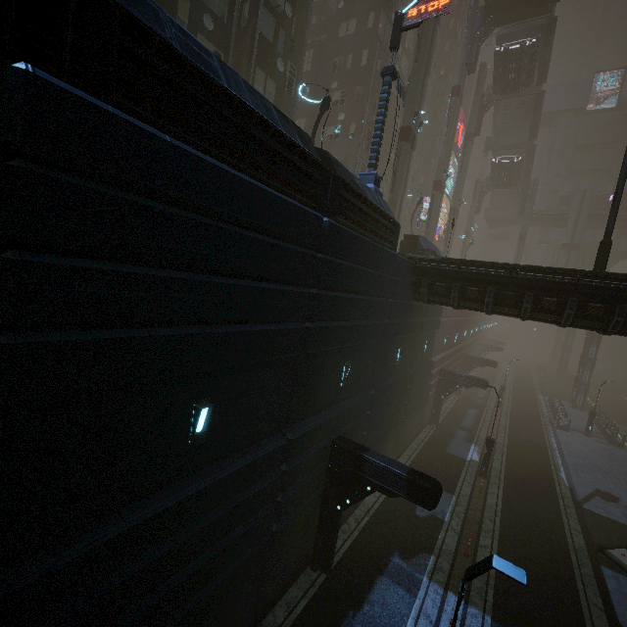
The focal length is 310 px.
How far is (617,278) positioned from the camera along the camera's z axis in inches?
441

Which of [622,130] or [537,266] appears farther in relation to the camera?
[622,130]

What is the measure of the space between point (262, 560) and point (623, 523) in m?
20.8

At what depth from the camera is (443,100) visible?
143 feet

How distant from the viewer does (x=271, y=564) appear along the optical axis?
376 inches

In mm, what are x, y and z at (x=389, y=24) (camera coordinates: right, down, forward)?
(6732, -25669, 27797)

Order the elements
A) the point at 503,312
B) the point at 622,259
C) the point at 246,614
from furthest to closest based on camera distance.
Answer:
the point at 622,259 > the point at 503,312 > the point at 246,614

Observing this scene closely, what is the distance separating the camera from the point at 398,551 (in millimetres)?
12812

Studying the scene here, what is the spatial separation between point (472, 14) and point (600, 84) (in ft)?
163

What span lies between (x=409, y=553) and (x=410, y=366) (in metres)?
9.11

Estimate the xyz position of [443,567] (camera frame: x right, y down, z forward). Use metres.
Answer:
(5.12, 10.03, 12.37)

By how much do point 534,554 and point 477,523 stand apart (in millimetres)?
2299

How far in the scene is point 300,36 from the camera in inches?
845

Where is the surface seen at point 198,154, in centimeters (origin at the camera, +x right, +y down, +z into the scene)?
(-178, -246, 484)

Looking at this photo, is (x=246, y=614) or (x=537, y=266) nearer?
(x=246, y=614)

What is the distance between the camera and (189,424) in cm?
593

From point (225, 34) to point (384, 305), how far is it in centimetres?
1714

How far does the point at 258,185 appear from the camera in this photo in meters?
5.93

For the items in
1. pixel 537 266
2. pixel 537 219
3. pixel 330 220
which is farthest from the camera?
pixel 537 219

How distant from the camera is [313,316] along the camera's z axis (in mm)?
8430

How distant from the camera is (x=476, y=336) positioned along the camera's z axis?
1965 inches

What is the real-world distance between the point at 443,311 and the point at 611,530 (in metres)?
14.5

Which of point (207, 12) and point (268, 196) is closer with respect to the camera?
point (268, 196)
